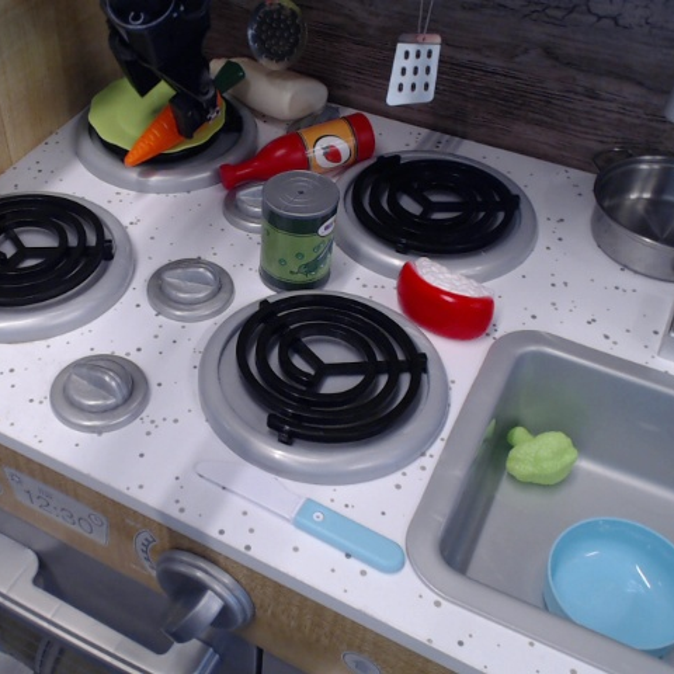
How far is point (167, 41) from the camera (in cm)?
51.7
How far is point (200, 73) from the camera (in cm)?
52.8
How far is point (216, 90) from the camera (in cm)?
54.7
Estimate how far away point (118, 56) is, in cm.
57.3
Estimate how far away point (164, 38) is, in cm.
51.3
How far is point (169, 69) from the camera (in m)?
0.53
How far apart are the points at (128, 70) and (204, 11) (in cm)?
8.3
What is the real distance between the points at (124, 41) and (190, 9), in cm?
6.9
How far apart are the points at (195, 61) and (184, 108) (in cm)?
3.0
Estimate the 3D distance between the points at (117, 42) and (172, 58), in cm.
4.9
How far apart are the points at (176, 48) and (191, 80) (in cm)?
2.3
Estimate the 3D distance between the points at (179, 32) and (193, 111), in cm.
4.9
